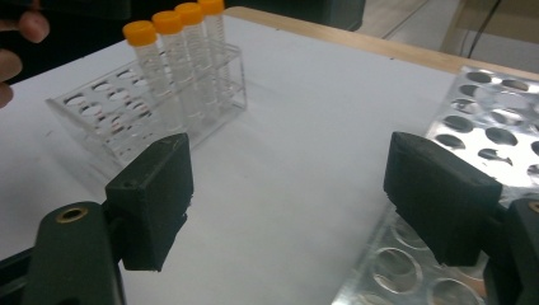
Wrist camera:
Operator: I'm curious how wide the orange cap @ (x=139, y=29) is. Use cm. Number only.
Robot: 2.1
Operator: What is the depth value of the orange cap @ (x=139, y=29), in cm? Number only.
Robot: 19.1
